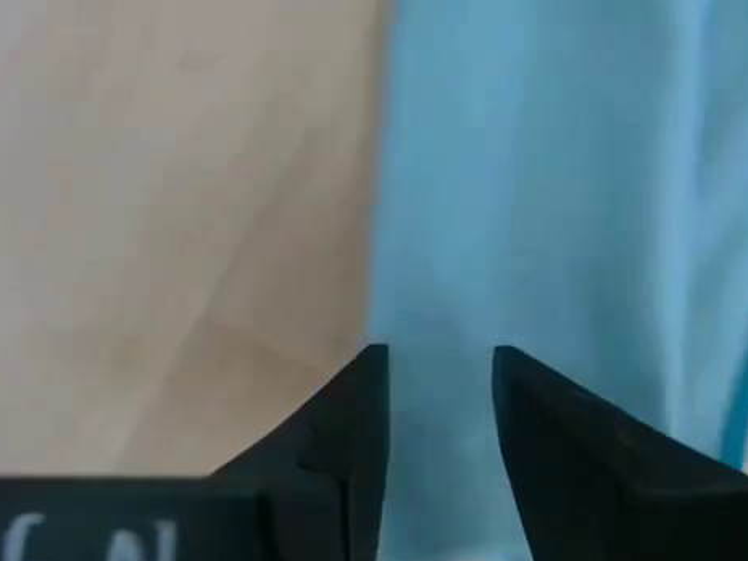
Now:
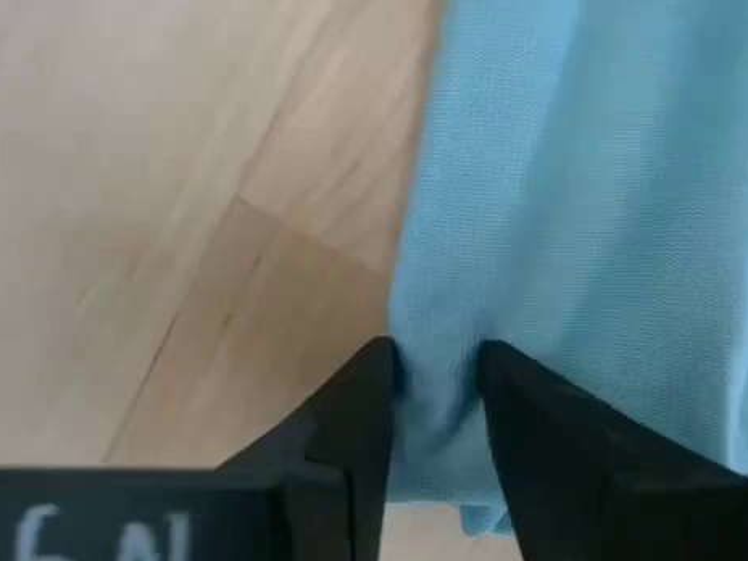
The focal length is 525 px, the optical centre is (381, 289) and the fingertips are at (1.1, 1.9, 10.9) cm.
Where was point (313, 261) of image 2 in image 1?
[271, 366]
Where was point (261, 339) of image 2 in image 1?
[226, 423]
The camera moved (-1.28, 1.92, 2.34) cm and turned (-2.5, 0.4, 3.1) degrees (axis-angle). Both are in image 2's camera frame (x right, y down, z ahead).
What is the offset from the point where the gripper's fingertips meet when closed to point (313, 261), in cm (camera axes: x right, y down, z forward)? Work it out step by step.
Same point in image 1: (271, 366)
Lens distortion: small
Without the rotation = (271, 366) rotated by (2.5, -0.4, -3.1) degrees = (271, 349)
Disparity in y = 349 - 261 = 88 px
Pixels from centre = 349 - 289 = 60 px
Depth = (focal length · move down - pixels from centre · move ahead) / disparity = (525 · 1.92 - 60 · 2.34) / 88 = (1008 - 140.4) / 88 = 867.6 / 88 = 9.9 cm
Right of the camera = (x - centre x) · depth / focal length = (313 - 381) · 9.9 / 525 = -1.3 cm
Down from the camera = (y - centre y) · depth / focal length = (261 - 289) · 9.9 / 525 = -0.5 cm
Offset = (right, down, depth) - fingertips = (-1.3, -0.5, 9.9) - (1.1, 1.9, 10.9) = (-2.4, -2.4, -1.0) cm
Would closing now pinch that exact spot? no
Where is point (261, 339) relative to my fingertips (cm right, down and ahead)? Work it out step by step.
Same point in image 1: (226, 423)
Lens distortion: small
Without the rotation = (226, 423) rotated by (2.5, -0.4, -3.1) degrees = (230, 407)
Disparity in y = 407 - 339 = 68 px
Pixels from centre = 407 - 289 = 118 px
Depth = (focal length · move down - pixels from centre · move ahead) / disparity = (525 · 1.92 - 118 · 2.34) / 68 = (1008 - 276.12) / 68 = 731.88 / 68 = 10.8 cm
Right of the camera = (x - centre x) · depth / focal length = (261 - 381) · 10.8 / 525 = -2.5 cm
Down from the camera = (y - centre y) · depth / focal length = (339 - 289) · 10.8 / 525 = 1.0 cm
Offset = (right, down, depth) - fingertips = (-2.5, 1.0, 10.8) - (1.1, 1.9, 10.9) = (-3.6, -0.9, -0.1) cm
Would closing now pinch that exact spot? maybe
